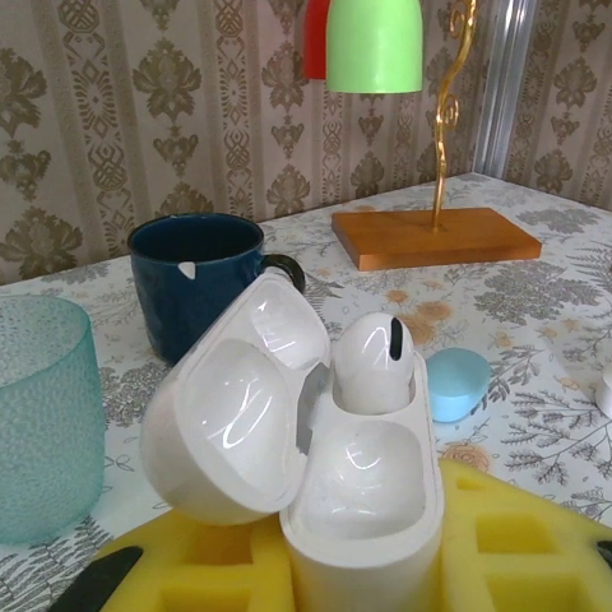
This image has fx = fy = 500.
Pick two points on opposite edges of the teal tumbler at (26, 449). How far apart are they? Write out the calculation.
Real span: about 11.3 cm
Edge pixels: (26, 296), (26, 545)
Apparent span = 545 - 296 = 249 px
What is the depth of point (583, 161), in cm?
78.6
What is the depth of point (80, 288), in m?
0.437
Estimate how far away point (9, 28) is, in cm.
38.3
